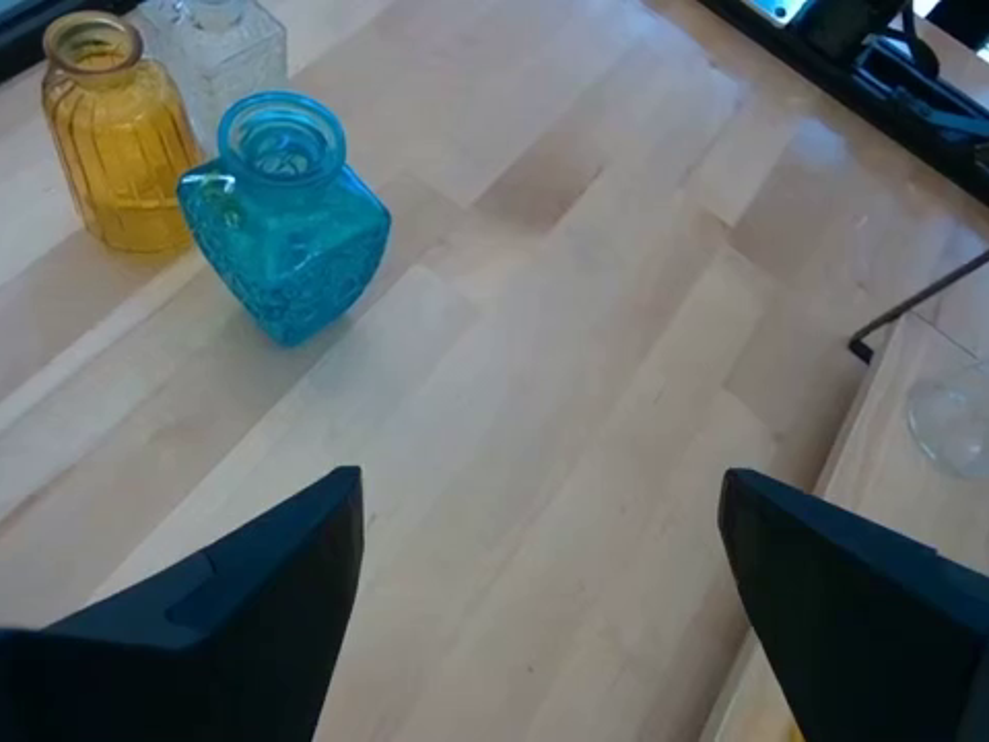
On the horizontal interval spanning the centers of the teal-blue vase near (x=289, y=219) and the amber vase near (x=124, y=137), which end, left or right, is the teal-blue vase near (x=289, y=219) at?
right
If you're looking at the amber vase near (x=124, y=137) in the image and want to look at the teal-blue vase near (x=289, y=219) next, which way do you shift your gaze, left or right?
right
